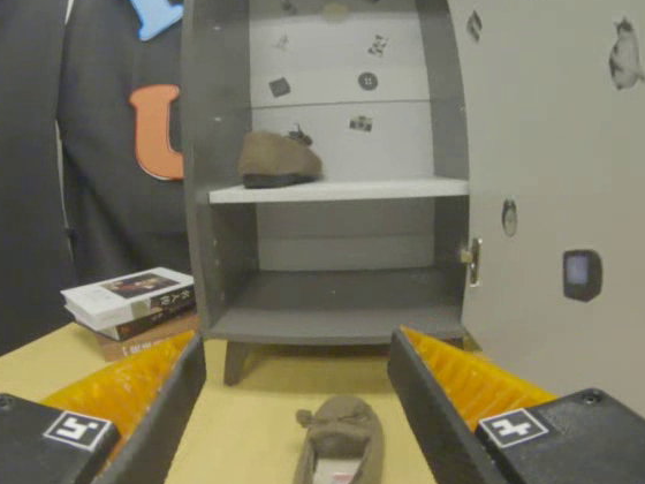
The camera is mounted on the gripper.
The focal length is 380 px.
[INFO] the point at (x=25, y=17) depth (from camera) (centimeters): 69
[INFO] camera depth of the point at (x=386, y=217) (centimeters): 66
[INFO] camera depth of the point at (x=393, y=68) (centimeters): 63
[INFO] depth to the point at (x=335, y=217) (centimeters): 67
[INFO] the point at (x=128, y=2) z-depth (centimeters): 87
